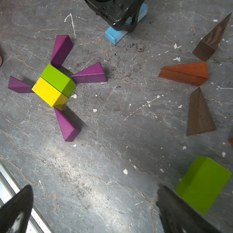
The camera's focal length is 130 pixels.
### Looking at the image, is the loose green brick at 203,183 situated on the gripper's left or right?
My answer: right.

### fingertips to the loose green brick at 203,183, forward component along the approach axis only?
5.0 centimeters forward.

